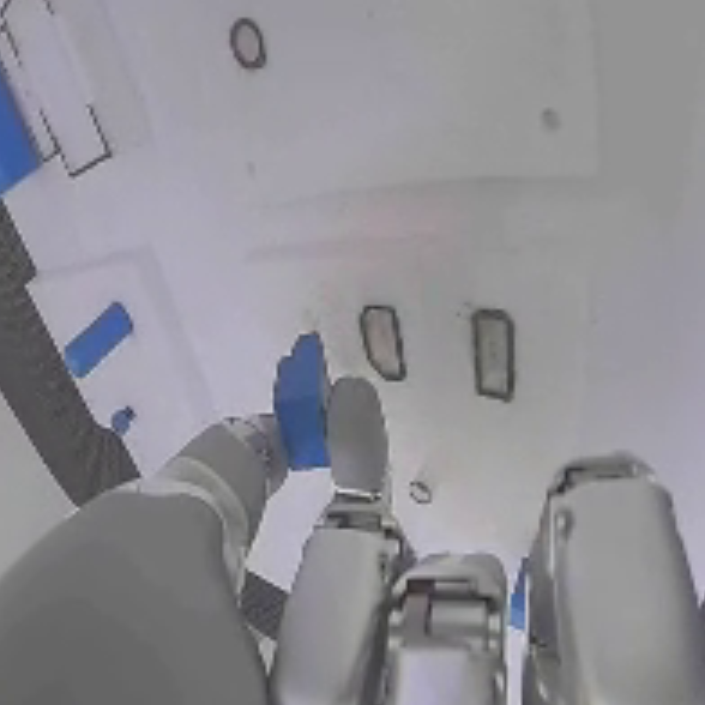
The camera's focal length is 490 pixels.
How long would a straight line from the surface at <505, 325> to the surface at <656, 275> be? roughly 41 millimetres
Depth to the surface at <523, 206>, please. roughly 120 millimetres
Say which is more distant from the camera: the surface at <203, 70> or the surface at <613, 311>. the surface at <203, 70>
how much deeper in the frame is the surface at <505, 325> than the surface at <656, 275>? roughly 24 millimetres
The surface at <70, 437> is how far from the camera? roughly 461 millimetres
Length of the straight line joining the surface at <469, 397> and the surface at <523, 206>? roughly 51 millimetres
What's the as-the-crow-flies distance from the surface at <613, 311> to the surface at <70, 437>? roughly 506 millimetres
